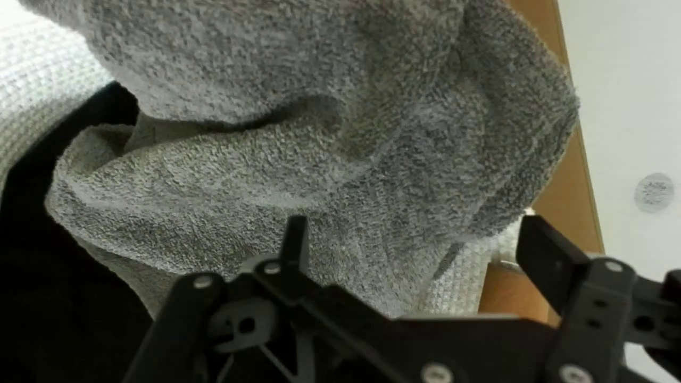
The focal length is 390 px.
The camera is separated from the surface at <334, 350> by 0.086 m.
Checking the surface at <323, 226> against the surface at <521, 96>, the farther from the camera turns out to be the surface at <323, 226>.
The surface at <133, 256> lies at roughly 0.279 m from the camera.
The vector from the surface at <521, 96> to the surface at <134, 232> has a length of 0.260 m.
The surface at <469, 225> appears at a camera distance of 0.185 m.
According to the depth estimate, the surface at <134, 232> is 0.278 m from the camera.
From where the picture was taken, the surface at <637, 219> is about 0.580 m away.
